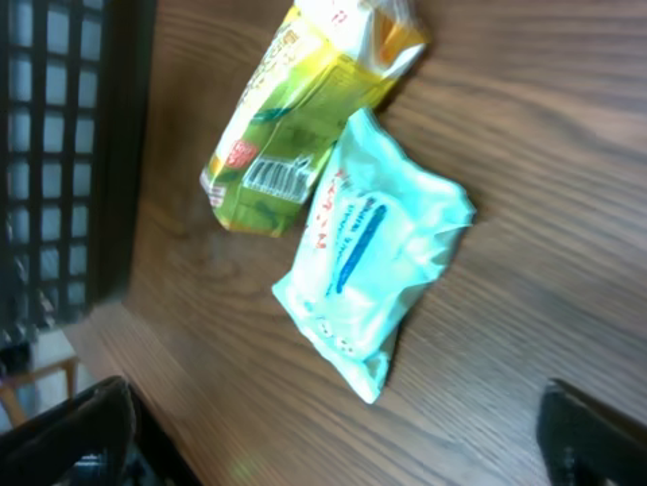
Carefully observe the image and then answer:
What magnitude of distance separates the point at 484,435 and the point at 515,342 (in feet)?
0.16

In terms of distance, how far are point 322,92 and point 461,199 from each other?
78mm

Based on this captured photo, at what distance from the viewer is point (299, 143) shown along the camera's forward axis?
0.22 metres

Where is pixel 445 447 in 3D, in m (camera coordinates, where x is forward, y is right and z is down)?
(0.218, 0.062, 0.103)

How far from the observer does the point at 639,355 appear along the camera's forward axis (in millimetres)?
160

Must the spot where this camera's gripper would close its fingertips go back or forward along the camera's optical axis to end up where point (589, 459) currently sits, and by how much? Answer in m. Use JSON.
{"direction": "back", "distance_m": 0.022}

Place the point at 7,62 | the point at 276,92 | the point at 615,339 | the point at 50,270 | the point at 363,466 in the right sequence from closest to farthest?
1. the point at 615,339
2. the point at 276,92
3. the point at 363,466
4. the point at 7,62
5. the point at 50,270

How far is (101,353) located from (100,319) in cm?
3.9

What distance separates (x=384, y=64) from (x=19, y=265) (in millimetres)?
321

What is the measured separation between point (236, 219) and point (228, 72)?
134mm

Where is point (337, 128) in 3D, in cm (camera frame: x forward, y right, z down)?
(21.9, 0.7, -5.7)

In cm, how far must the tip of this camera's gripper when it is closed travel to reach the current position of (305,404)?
20.1

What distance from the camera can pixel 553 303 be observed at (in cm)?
17.8

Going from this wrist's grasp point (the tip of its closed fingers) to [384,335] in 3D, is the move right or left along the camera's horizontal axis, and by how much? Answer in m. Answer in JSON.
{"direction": "right", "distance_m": 0.028}

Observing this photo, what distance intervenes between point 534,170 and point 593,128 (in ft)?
0.09

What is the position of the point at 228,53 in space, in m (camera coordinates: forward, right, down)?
(0.304, -0.066, -0.132)

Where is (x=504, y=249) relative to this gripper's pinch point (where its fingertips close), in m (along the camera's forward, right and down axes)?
(0.095, 0.078, -0.032)

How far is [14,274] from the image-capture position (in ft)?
1.13

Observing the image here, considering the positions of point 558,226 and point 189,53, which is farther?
point 189,53

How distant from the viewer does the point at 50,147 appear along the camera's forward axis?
33.2 cm

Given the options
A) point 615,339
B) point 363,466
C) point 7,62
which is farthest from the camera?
point 7,62

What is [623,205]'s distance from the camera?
0.522 ft

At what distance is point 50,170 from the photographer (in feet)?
1.11

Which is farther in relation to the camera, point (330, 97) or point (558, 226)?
point (330, 97)

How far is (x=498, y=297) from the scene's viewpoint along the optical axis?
19.4 cm

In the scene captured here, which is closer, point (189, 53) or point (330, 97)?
point (330, 97)

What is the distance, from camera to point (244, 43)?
0.29 m
